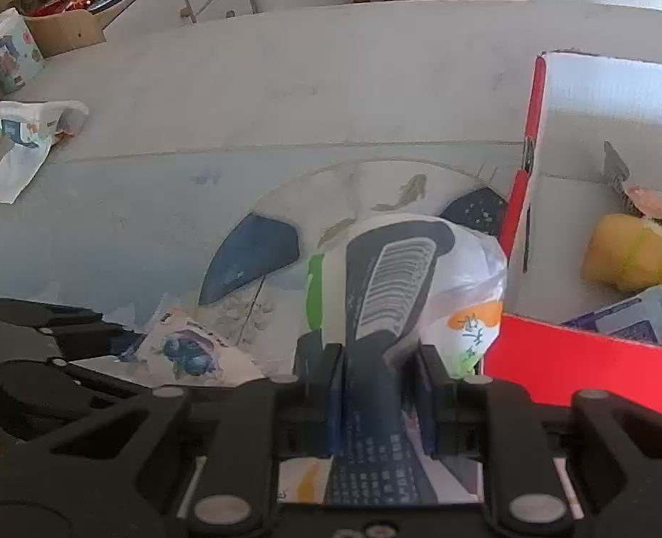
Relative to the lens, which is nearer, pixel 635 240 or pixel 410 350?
pixel 410 350

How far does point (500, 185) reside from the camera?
39.7 cm

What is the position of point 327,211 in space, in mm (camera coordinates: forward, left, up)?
(420, 3, 45)

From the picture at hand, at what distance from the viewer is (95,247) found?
461 millimetres

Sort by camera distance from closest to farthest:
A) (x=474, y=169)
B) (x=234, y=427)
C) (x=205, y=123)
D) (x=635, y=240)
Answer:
1. (x=234, y=427)
2. (x=635, y=240)
3. (x=474, y=169)
4. (x=205, y=123)

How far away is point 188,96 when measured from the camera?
596mm

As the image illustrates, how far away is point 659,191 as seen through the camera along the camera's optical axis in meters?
0.35

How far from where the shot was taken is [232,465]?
0.07m

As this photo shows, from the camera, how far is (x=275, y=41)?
63.3 cm

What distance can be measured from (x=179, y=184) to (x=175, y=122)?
0.12 m

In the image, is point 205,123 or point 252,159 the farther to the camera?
point 205,123

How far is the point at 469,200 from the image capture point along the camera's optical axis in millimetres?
394

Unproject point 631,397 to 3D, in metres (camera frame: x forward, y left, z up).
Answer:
(0.213, -0.137, -0.062)

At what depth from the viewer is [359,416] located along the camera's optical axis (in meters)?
0.11

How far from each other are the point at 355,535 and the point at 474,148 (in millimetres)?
413

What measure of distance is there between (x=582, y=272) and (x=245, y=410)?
283 mm

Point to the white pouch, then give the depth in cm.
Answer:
(402, 272), 13.0 cm

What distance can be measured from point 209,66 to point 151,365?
1.530ft
